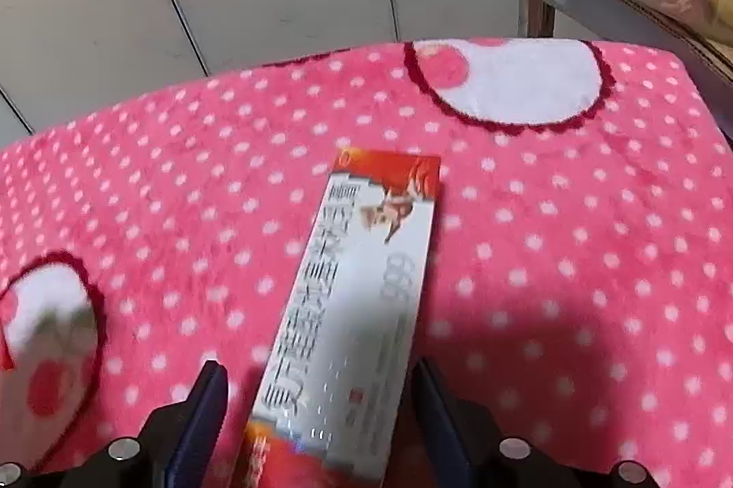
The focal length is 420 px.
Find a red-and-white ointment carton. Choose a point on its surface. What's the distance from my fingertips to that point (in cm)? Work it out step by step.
Where the fingertips would meet: at (322, 375), depth: about 12.9 cm
Red-and-white ointment carton: at (379, 248), depth: about 13.2 cm
Ahead = object depth - fingertip depth = 13.2 - 12.9 = 0.3 cm
Right of the fingertips: about 1.8 cm
Down from the fingertips: about -4.0 cm
Straight-line distance = sqrt(ahead^2 + right^2 + down^2) = sqrt(0.3^2 + 1.8^2 + (-4.0)^2) = 4.4 cm
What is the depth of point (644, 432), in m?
0.098
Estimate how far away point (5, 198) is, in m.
0.252
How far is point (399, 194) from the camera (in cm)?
15.5
